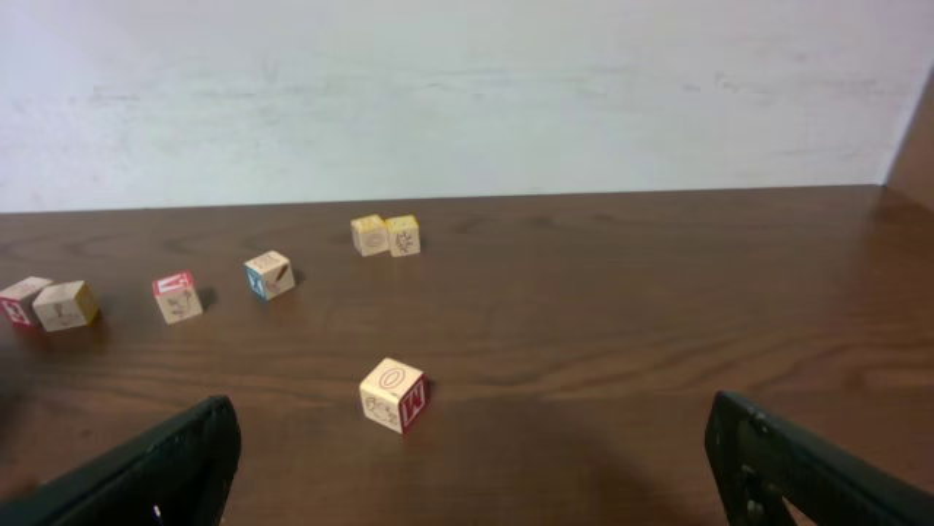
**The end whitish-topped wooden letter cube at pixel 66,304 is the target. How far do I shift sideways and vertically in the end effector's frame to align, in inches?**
left by 12.9 inches; down by 4.8 inches

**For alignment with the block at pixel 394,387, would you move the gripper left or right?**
left

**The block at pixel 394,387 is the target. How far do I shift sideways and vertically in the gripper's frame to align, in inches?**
left by 1.7 inches; down by 4.7 inches

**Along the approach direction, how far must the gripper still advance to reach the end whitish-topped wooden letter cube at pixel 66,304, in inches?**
10.3 inches

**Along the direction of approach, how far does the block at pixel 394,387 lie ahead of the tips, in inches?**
6.3 inches

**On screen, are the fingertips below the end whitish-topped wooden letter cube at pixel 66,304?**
yes

